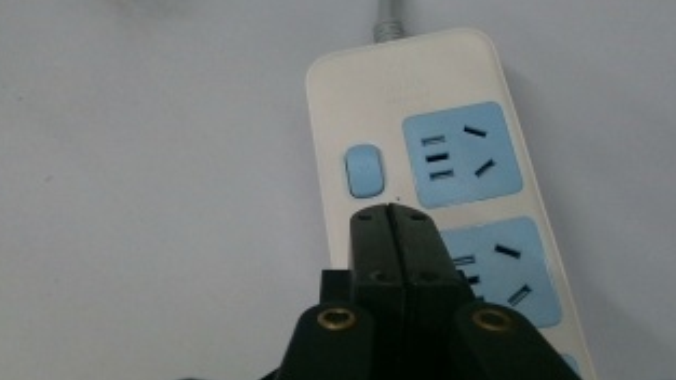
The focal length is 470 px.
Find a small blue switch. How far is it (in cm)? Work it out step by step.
Position in the image: (363, 169)
Edge pixels: (346, 174), (380, 169)
Size in the image = sqrt((380 - 346)^2 + (174 - 169)^2) = 34 px
Real size ≈ 1.1 cm
Depth = focal length * real size / size in the image = 470 * 1.1 / 34 = 15.2 cm
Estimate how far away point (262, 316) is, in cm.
17.5
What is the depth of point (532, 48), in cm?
19.7
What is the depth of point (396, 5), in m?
0.21
